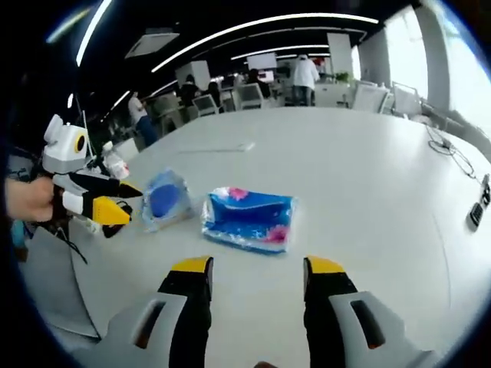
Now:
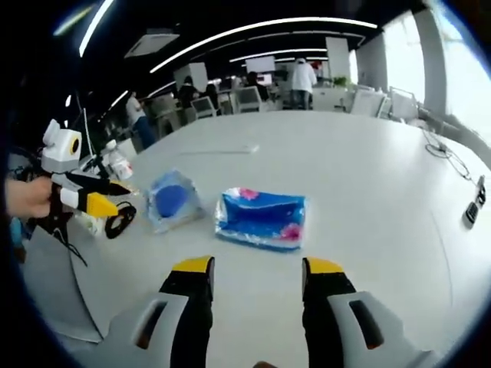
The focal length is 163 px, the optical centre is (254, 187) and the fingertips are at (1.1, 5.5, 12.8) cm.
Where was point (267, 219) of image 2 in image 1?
[253, 220]
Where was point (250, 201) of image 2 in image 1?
[238, 201]
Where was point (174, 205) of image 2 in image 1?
[166, 205]
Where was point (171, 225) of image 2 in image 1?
[160, 225]
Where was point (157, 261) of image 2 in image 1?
[149, 260]
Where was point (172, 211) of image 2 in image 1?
[164, 211]
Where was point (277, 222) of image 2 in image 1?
[263, 223]
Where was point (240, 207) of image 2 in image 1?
[227, 207]
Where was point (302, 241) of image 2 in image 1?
[287, 244]
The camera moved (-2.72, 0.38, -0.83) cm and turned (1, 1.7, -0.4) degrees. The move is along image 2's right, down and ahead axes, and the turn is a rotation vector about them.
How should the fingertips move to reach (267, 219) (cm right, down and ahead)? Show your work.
In image 1: (253, 220)
Lens distortion: small
Without the rotation = (253, 220) rotated by (-1, -1.7, 0.4) degrees = (248, 223)
Disparity in x = 248 - 267 = -19 px
Pixels from centre = 248 - 254 = -6 px
Depth = (focal length * move right - pixels from centre * move ahead) / disparity = (163 * (-2.72) - (-6) * (-0.83)) / (-19) = (-443.36 - 4.98) / (-19) = -448.34 / (-19) = 23.6 cm
Right of the camera ≈ 1.9 cm
Down from the camera ≈ 4.8 cm
From the fingertips = (right, down, depth) - fingertips = (1.9, 4.8, 23.6) - (1.1, 5.5, 12.8) = (0.8, -0.7, 10.8) cm
Is that point where the fingertips would close? no
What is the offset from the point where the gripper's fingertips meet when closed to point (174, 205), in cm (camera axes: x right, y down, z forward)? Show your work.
In image 1: (166, 205)
Lens distortion: too large to triangulate
Estimated depth ≈ 30.1 cm
Right of the camera ≈ -16.3 cm
Down from the camera ≈ 3.8 cm
From the fingertips = (right, down, depth) - fingertips = (-16.3, 3.8, 30.1) - (1.1, 5.5, 12.8) = (-17.4, -1.7, 17.3) cm
Is that point where the fingertips would close? no
